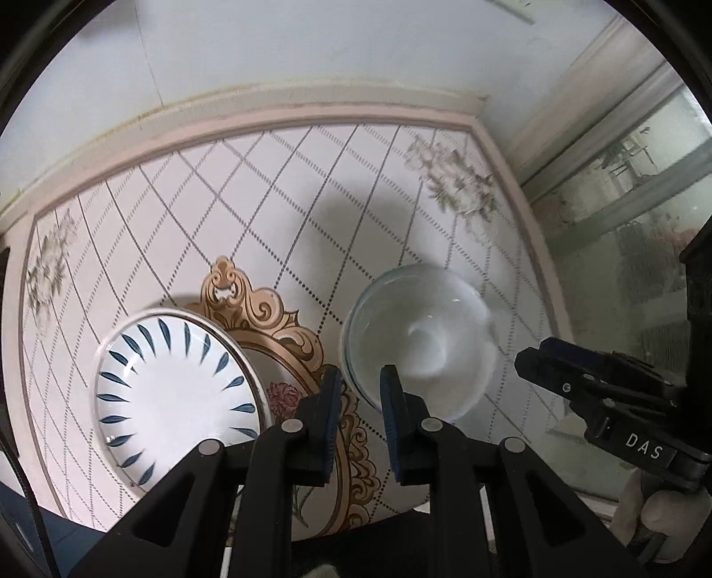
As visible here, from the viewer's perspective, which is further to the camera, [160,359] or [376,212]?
[376,212]

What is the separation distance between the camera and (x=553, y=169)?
37.6cm

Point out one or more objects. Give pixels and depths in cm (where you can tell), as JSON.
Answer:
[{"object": "clear glass bowl", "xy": [418, 342]}, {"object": "table", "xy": [276, 213], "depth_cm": 29.5}, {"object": "glass door", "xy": [631, 187]}]

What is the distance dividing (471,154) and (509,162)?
11.8 centimetres

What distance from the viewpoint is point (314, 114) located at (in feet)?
1.11

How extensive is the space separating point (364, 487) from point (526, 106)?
2.119ft

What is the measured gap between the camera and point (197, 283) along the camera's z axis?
0.26m

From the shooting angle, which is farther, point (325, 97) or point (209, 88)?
point (325, 97)

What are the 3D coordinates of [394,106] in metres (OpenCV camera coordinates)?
(0.062, -0.323, 0.372)

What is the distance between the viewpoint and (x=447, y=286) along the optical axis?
0.22 metres

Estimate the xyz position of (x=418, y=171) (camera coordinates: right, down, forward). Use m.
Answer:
(0.087, -0.182, 0.351)

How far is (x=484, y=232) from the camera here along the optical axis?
0.35 metres

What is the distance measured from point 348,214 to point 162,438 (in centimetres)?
32.1

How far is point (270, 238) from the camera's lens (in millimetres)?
287

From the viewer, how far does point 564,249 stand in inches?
17.26

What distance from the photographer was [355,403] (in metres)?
0.27

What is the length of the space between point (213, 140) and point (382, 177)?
244 millimetres

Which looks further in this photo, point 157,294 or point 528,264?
point 528,264
